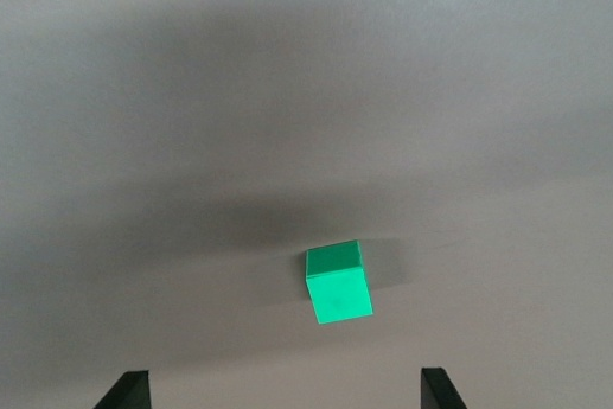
[request] Must the jaws be moved left so they line up with the green cube near (336,276)?
[reply] No
[request] After going 5cm forward, am I still short of the green cube near (336,276)?
[reply] Yes
